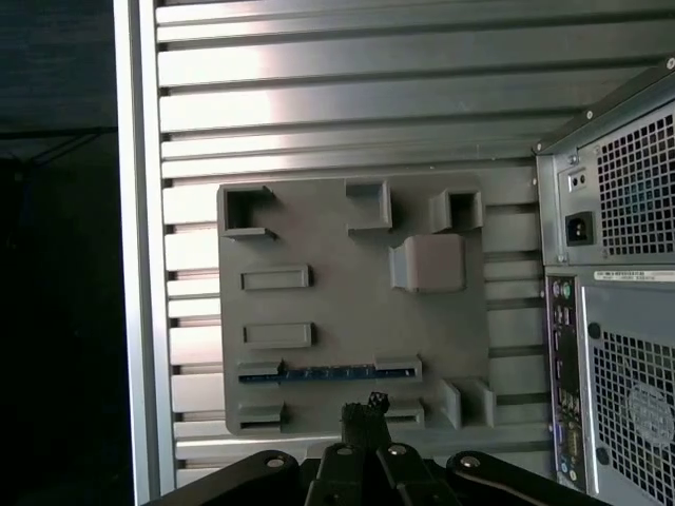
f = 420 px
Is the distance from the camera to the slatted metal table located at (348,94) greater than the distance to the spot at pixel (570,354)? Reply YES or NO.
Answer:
YES
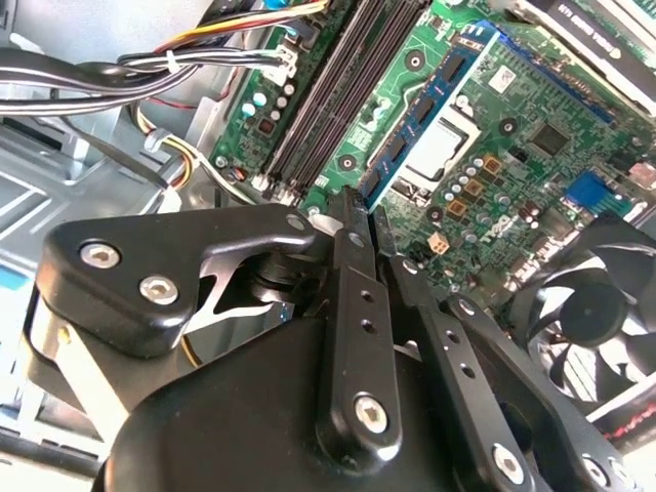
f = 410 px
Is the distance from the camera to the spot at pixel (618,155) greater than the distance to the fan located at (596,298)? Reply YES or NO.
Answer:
YES
